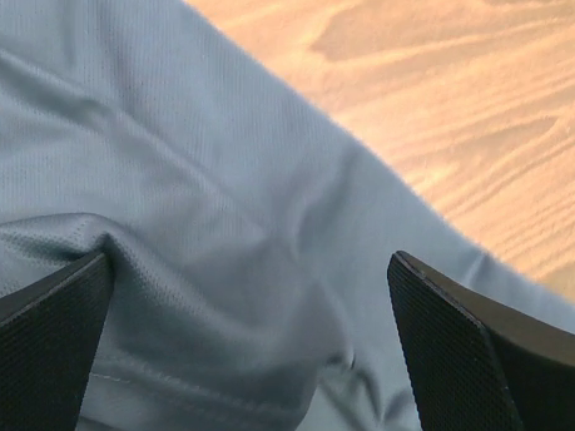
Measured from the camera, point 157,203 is 16.6 cm away.
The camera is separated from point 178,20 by 18.1 cm.
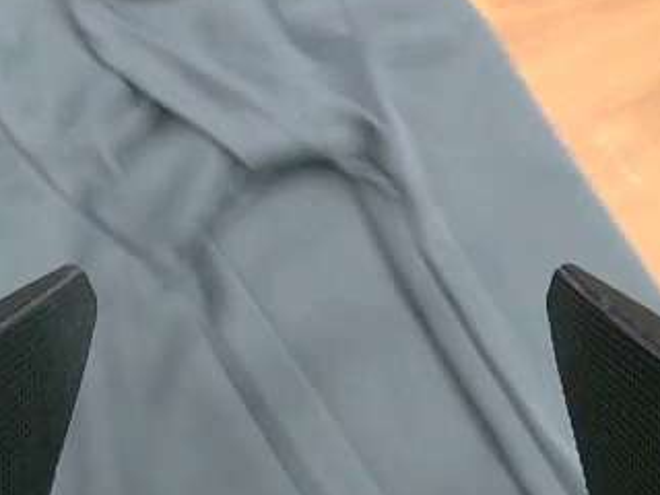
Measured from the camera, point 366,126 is 30.3 cm away.
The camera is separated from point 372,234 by 29.4 cm.
